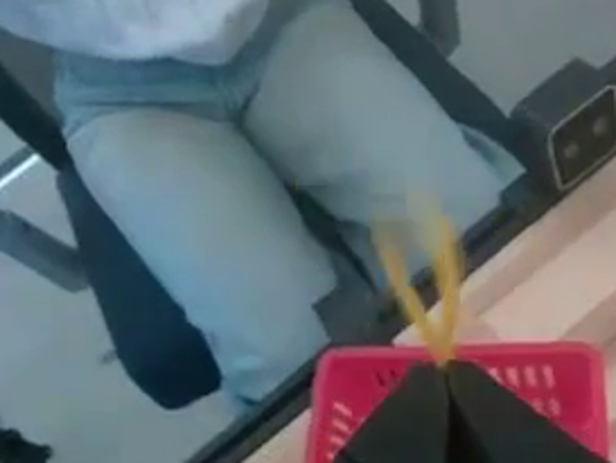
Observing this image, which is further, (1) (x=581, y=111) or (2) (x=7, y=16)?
(2) (x=7, y=16)

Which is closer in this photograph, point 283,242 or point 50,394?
point 283,242

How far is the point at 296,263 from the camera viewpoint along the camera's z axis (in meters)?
0.714

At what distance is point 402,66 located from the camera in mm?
776

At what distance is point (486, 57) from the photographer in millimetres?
1455

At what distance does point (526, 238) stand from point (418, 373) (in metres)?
0.278

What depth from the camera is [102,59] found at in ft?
2.606

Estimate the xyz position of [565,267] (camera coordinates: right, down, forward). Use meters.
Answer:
(0.125, 0.017, 0.344)

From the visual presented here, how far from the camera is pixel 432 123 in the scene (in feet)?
2.374

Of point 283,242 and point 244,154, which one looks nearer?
point 283,242

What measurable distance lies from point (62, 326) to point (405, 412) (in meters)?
1.598

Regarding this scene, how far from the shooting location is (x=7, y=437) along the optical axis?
589 mm

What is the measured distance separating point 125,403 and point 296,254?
82.7 cm

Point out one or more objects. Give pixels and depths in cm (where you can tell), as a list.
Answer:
- yellow band (427, 290)
- bin (540, 385)
- seated person (170, 59): 79.0 cm

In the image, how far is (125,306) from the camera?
2.604 feet

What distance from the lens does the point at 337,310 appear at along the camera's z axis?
0.373m

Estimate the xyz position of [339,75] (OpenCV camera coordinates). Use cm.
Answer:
(3.4, -15.9, 76.0)

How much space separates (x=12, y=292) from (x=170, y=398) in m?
1.063
